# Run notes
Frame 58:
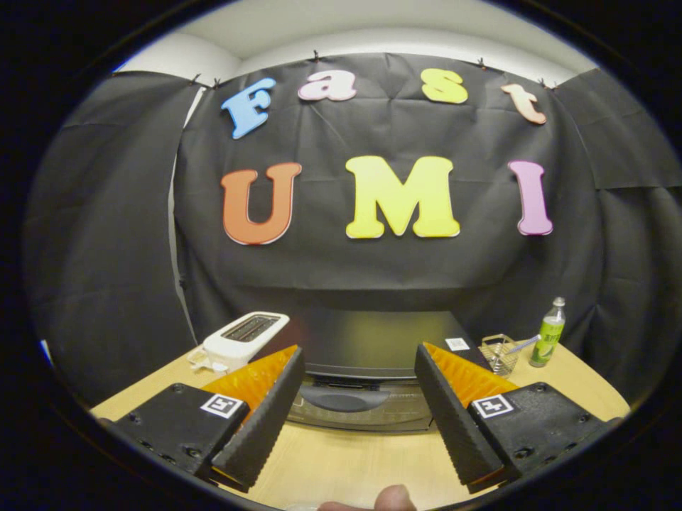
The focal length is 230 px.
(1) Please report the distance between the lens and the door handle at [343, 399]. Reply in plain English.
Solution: The distance from the camera to the door handle at [343, 399] is 21.5 cm.
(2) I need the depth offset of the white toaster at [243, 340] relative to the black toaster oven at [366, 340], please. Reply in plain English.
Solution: The depth of the white toaster at [243, 340] exceeds that of the black toaster oven at [366, 340] by 5.2 cm.
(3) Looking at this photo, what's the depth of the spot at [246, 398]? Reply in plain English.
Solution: From the lens, the spot at [246, 398] is about 7.7 cm away.
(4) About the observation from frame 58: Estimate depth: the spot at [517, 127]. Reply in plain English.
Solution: The depth at the spot at [517, 127] is 55.6 cm.
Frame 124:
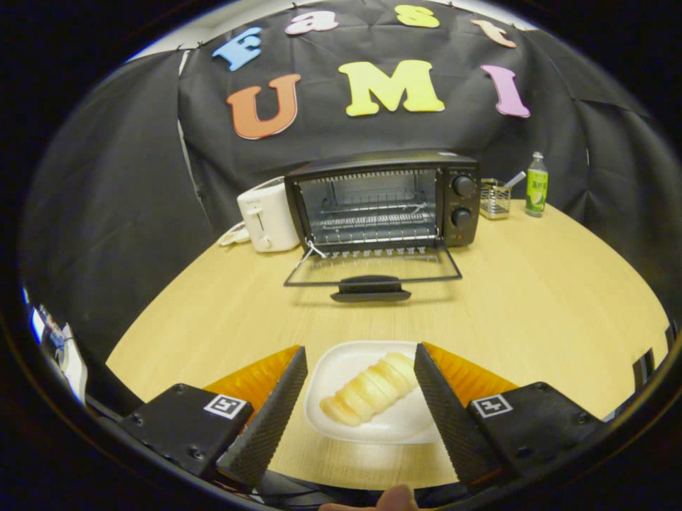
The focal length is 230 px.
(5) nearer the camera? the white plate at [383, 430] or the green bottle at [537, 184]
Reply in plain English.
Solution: Comparing how far the white plate at [383, 430] and the green bottle at [537, 184] are from the camera, the nearer is the white plate.
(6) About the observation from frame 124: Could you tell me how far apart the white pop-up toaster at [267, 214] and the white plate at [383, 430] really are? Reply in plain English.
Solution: The 3D distance between the white pop-up toaster at [267, 214] and the white plate at [383, 430] comes to 47.2 cm.
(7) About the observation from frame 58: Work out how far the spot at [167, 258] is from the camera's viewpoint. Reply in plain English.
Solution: The spot at [167, 258] appears at a camera distance of 76.9 cm.
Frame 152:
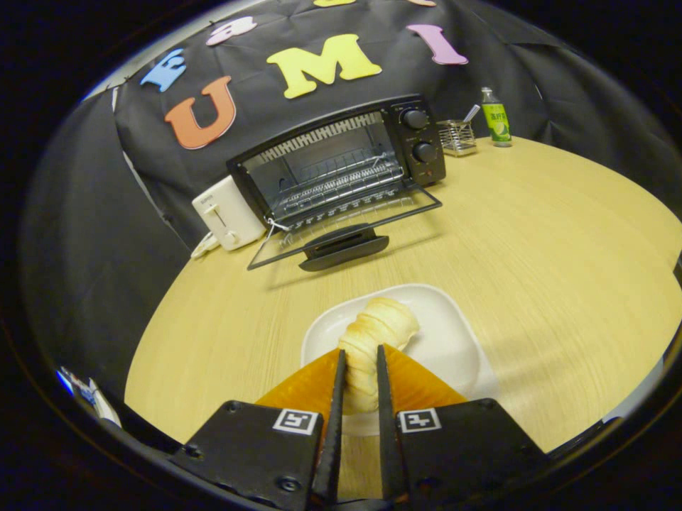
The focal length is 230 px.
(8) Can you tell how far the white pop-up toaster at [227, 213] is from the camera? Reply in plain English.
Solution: The distance from the camera to the white pop-up toaster at [227, 213] is 42.8 cm.
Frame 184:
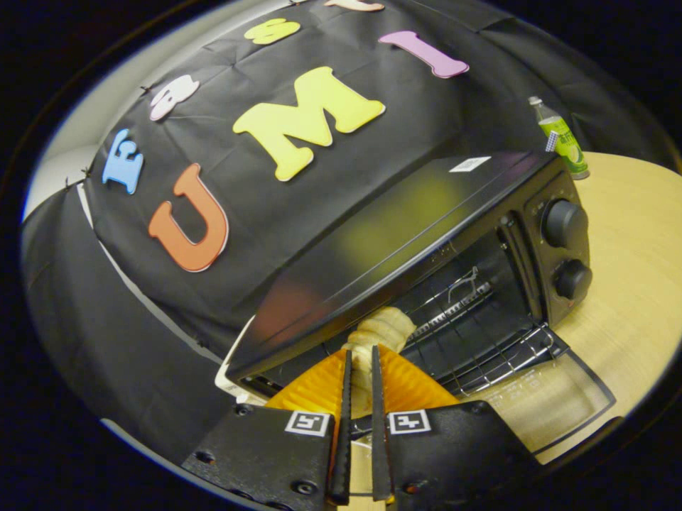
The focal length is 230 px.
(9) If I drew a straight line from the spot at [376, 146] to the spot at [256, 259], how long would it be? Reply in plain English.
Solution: The real-world distance between the spot at [376, 146] and the spot at [256, 259] is approximately 45.8 cm.
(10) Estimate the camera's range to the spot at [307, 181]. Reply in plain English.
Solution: The spot at [307, 181] is at a depth of 54.5 cm.
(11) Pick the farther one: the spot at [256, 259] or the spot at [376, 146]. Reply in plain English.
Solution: From the camera's viewpoint, the farther of the spot at [256, 259] and the spot at [376, 146] is the spot at [256, 259].
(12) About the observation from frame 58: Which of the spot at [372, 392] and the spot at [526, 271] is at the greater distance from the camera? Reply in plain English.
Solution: Of the spot at [372, 392] and the spot at [526, 271], the one with the larger depth is the spot at [526, 271].
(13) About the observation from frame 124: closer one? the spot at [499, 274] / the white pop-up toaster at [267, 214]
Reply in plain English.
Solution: From the camera's viewpoint, the closer of the spot at [499, 274] and the white pop-up toaster at [267, 214] is the spot at [499, 274].
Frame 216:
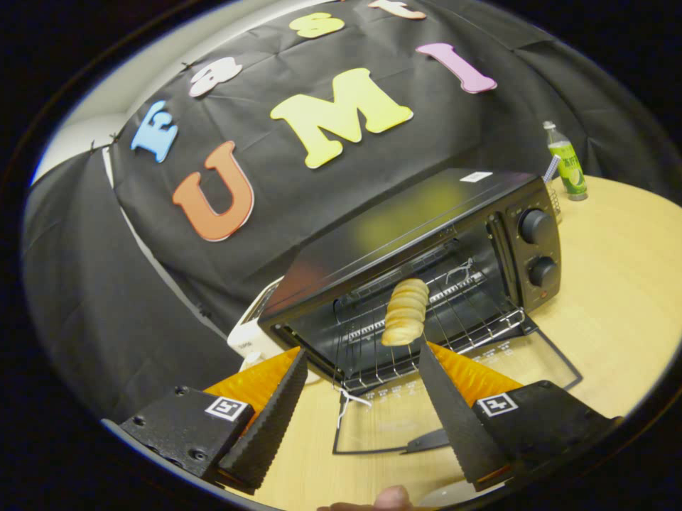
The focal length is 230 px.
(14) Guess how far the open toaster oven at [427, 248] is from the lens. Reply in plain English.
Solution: The open toaster oven at [427, 248] lies at roughly 17.8 cm from the camera.
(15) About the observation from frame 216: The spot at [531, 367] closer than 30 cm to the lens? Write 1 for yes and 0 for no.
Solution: 1
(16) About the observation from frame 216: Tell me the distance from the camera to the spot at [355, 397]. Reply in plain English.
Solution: The spot at [355, 397] is at a depth of 26.9 cm.
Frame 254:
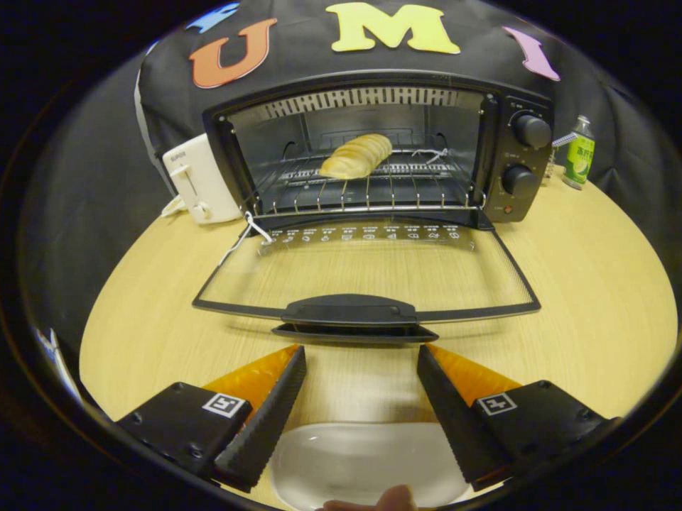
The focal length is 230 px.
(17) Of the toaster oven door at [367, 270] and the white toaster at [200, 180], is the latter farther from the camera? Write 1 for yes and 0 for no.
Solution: 1
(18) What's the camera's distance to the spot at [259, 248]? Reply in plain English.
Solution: From the look of it, the spot at [259, 248] is 28.0 cm from the camera.
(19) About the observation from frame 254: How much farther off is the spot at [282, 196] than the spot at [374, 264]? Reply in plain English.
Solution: The depth of the spot at [282, 196] minus the depth of the spot at [374, 264] comes out to 6.5 cm.
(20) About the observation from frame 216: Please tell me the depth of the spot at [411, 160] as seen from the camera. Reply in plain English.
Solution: The camera is separated from the spot at [411, 160] by 55.2 cm.
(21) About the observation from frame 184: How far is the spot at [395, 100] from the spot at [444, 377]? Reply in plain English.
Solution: As the crow flies, the spot at [395, 100] to the spot at [444, 377] is 65.9 cm.
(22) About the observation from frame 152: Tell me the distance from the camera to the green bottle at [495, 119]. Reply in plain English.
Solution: The camera sees the green bottle at [495, 119] at a depth of 36.5 cm.
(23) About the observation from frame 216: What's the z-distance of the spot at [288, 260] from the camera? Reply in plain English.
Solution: The spot at [288, 260] is at a depth of 69.7 cm.
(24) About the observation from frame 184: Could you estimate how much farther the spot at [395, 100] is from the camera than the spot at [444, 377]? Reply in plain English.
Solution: Relative to the spot at [444, 377], the spot at [395, 100] is further back by 24.1 cm.
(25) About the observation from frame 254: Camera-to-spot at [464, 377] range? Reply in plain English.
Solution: From the lens, the spot at [464, 377] is about 8.7 cm away.
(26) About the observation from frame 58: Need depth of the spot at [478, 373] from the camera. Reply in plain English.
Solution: The distance between the camera and the spot at [478, 373] comes out to 8.7 cm.
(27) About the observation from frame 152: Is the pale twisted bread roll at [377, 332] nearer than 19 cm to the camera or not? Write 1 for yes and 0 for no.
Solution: 1
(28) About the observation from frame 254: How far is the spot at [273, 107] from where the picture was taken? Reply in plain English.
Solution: Seen from the camera, the spot at [273, 107] lies at a depth of 16.5 cm.
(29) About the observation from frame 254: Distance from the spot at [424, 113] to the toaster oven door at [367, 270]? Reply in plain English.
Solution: The toaster oven door at [367, 270] and the spot at [424, 113] are 30.0 cm apart.
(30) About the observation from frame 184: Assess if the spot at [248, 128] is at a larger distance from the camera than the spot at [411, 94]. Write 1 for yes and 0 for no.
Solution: 1
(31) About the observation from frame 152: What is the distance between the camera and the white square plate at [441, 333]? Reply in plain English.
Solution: From the lens, the white square plate at [441, 333] is about 15.8 cm away.
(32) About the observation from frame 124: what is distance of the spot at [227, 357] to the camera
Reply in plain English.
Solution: The depth of the spot at [227, 357] is 27.9 cm.
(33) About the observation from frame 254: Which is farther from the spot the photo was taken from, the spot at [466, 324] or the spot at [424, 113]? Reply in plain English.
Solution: Out of the spot at [466, 324] and the spot at [424, 113], the one further from the camera is the spot at [424, 113].
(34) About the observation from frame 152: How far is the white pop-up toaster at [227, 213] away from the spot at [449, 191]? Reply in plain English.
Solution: The distance separating the white pop-up toaster at [227, 213] and the spot at [449, 191] is roughly 41.5 cm.
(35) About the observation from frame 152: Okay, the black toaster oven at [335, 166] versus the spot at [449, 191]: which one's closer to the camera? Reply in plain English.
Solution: Between the black toaster oven at [335, 166] and the spot at [449, 191], the one closer to the camera is the spot at [449, 191].
